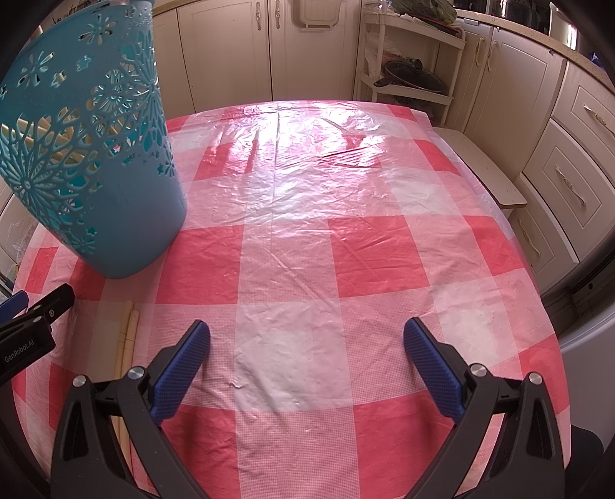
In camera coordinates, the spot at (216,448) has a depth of 7.8 cm.
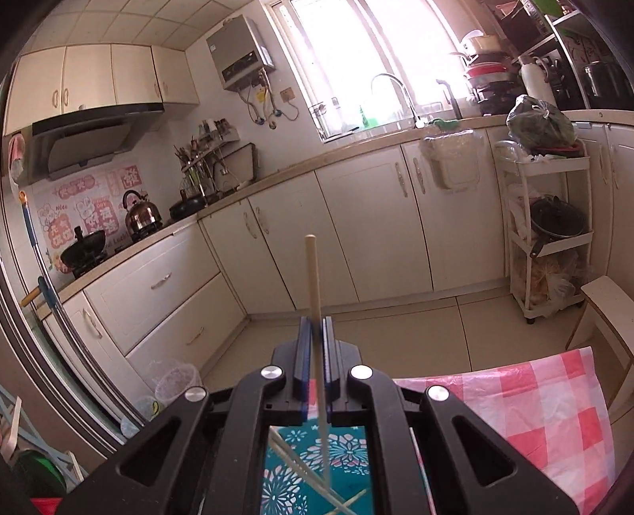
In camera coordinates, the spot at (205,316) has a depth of 118.5 cm.
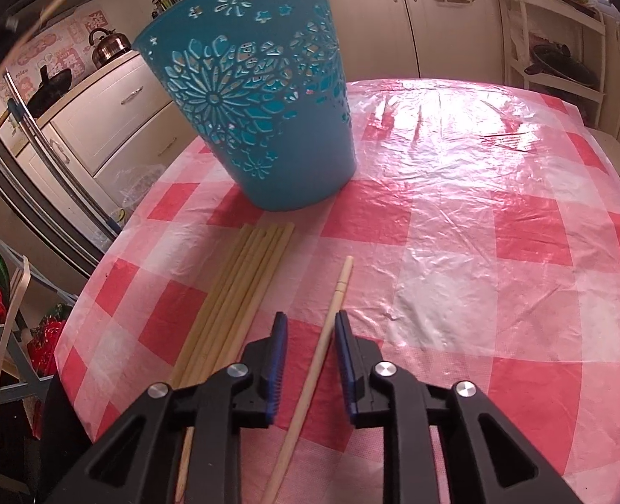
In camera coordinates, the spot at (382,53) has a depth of 78.5 cm.
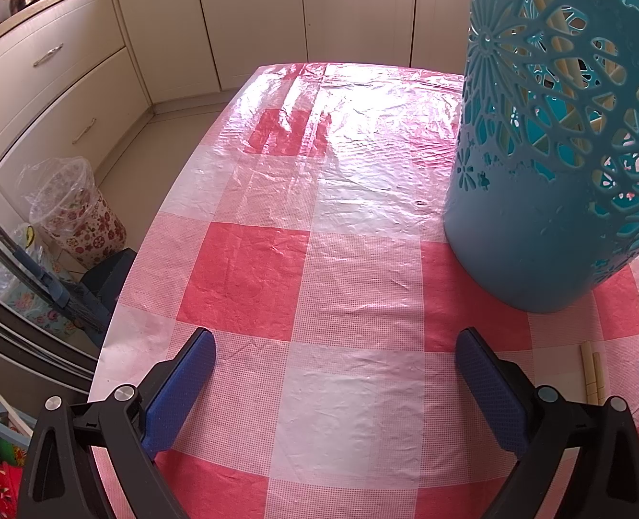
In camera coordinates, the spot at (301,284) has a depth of 12.8 cm.
